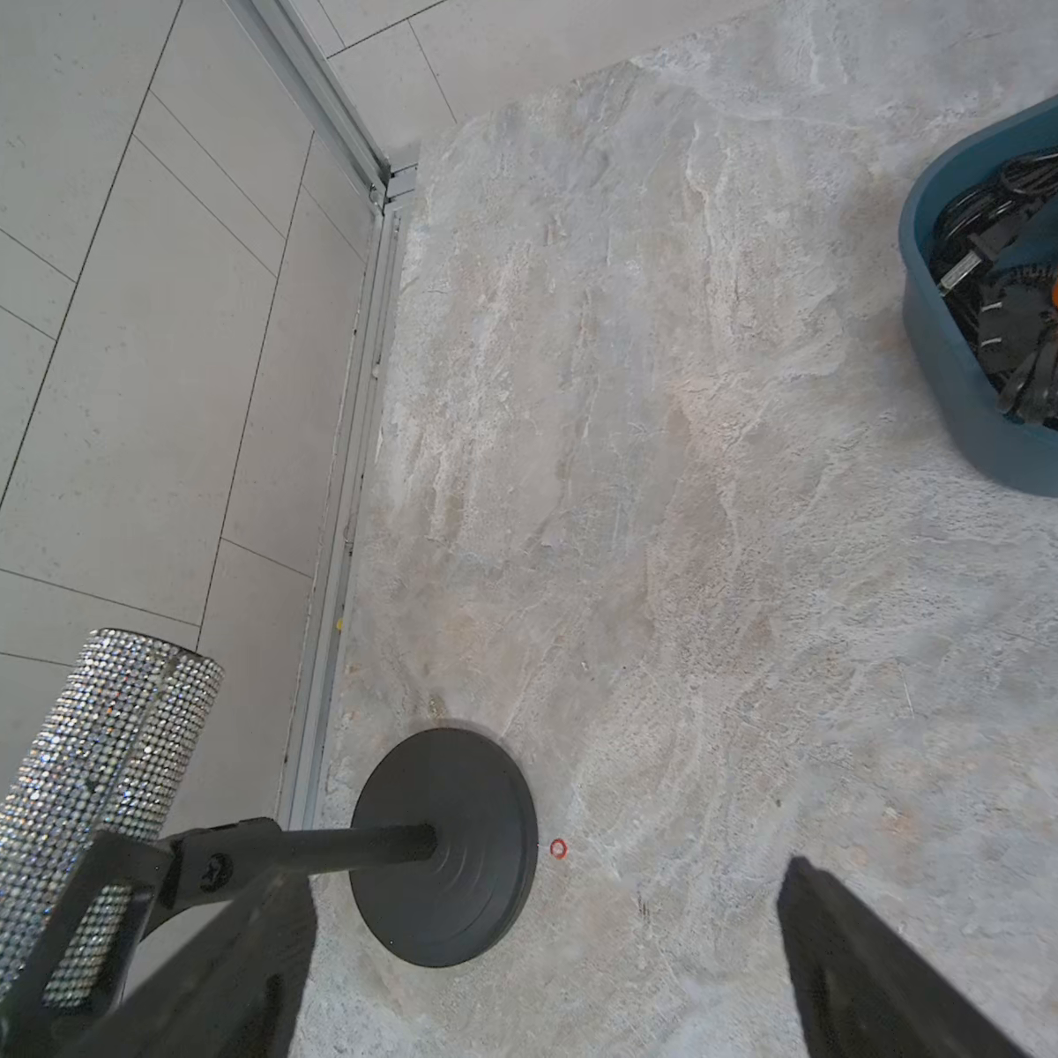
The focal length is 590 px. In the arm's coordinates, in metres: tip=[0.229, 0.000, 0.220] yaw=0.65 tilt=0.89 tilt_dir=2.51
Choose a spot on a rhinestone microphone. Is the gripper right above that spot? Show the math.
Rhinestone microphone: pixel (93, 825)
Going straight down, the gripper lands at: (698, 830)
Error right in the picture: about -0.126 m
Error up in the picture: about 0.008 m
Picture right, in the arm's axes = (cos(yaw), sin(yaw)) = (cos(0.65), sin(0.65)) = (0.796, 0.605)
Picture up, in the arm's axes = (-sin(yaw), cos(yaw)) = (-0.605, 0.796)
Move = error right * picture right + error up * picture up = -0.126 * (0.796, 0.605) + 0.008 * (-0.605, 0.796) = (-0.105, -0.070) m
Target = tip + move = (0.229, 0.000) + (-0.105, -0.070) = (0.124, -0.070) m
Distance to move = sqrt((-0.105)^2 + (-0.070)^2) = 0.126 m
Lined up (within 0.02 m)? 0.126 >= 0.02, so no
